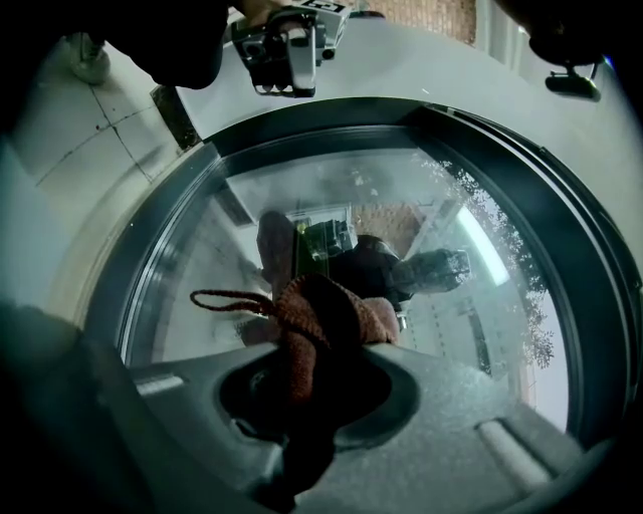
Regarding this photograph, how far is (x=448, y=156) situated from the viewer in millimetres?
297

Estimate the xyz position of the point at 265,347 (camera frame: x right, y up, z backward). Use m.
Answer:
(-0.033, -0.052, -0.077)

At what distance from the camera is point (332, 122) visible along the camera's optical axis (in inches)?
16.85

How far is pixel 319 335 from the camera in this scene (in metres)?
0.088

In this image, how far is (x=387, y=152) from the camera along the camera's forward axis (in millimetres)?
456

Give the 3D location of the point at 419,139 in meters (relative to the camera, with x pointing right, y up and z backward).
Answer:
(0.332, 0.411, -0.394)

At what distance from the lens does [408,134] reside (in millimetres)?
411

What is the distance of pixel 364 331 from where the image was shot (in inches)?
3.51

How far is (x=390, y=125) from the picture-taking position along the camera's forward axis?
1.336 ft

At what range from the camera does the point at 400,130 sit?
41.0 centimetres

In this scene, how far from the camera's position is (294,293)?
9.8 cm

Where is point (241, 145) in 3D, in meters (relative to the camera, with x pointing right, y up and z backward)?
(-0.330, 0.457, -0.489)
